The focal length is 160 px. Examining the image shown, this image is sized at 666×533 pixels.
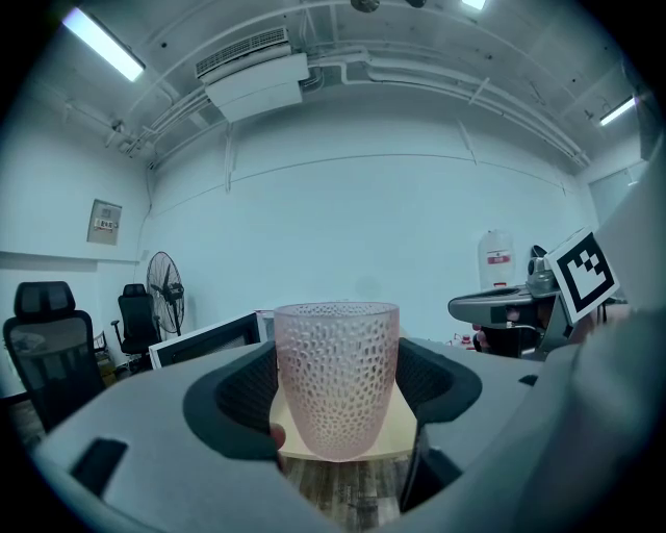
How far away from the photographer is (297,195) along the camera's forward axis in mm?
1278

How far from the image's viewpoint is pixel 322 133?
1.287 meters

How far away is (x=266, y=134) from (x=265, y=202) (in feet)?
2.841

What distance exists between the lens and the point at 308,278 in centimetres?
124.4

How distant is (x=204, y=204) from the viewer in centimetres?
136.5

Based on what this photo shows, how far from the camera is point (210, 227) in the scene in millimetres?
1344

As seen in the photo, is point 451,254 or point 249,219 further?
point 249,219

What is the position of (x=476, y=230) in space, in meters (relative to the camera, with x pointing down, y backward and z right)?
(-0.330, -1.139, 1.308)

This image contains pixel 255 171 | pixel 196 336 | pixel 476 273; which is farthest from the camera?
pixel 255 171

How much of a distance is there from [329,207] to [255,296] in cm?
98.8

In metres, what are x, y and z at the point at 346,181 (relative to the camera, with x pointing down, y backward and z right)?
(-0.727, -1.249, 0.103)

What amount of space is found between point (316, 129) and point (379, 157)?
712 mm

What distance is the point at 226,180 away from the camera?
4.348 ft

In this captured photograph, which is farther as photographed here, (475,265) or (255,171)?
(255,171)

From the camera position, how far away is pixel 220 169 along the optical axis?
135.9 cm

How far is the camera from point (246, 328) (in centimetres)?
45.0

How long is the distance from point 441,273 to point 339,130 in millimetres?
1642

